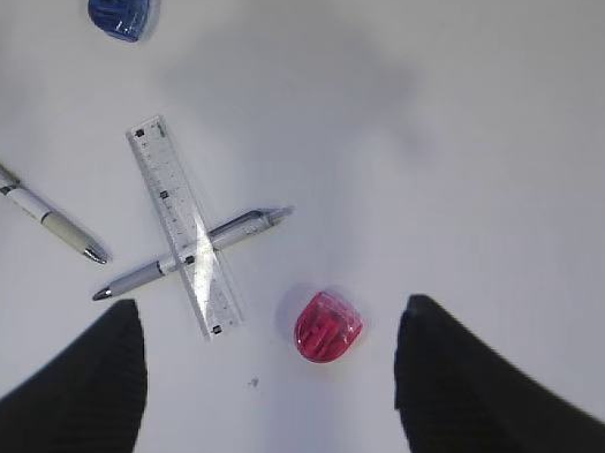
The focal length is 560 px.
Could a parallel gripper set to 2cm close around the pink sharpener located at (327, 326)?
No
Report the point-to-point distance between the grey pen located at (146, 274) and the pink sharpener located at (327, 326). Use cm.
The vector from the grey pen located at (146, 274) to the pink sharpener located at (327, 326) has a length of 12.9cm.
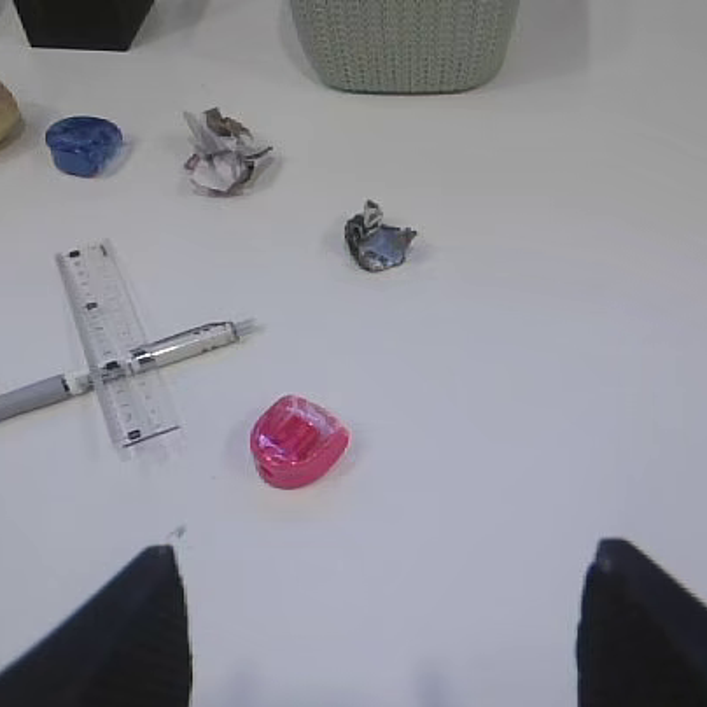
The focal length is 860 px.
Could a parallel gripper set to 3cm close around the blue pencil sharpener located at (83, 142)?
No
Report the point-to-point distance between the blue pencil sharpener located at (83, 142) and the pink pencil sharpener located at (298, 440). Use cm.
The vector from the blue pencil sharpener located at (83, 142) to the pink pencil sharpener located at (298, 440) has a length of 25.9cm.
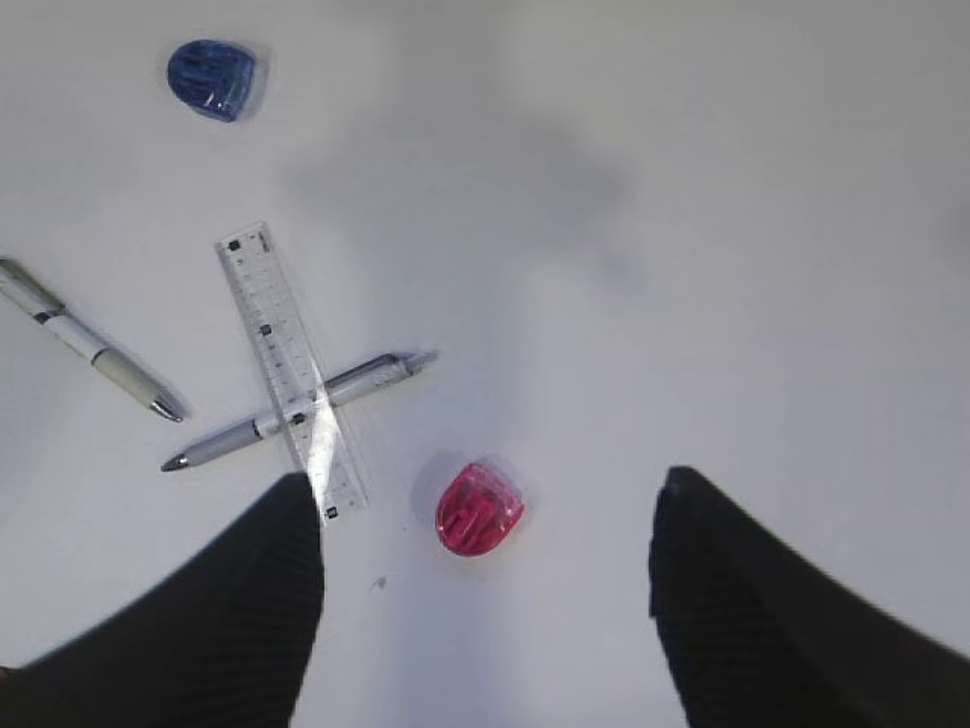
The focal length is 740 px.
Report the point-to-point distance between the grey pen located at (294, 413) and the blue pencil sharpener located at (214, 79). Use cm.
The vector from the grey pen located at (294, 413) to the blue pencil sharpener located at (214, 79) has a length of 17.7cm.
